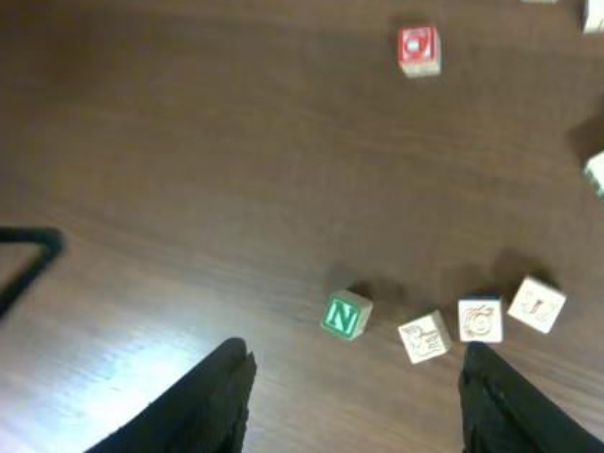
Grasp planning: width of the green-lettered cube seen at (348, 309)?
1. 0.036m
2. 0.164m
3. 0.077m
1
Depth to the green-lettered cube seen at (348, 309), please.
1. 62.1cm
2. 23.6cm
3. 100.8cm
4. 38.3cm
4
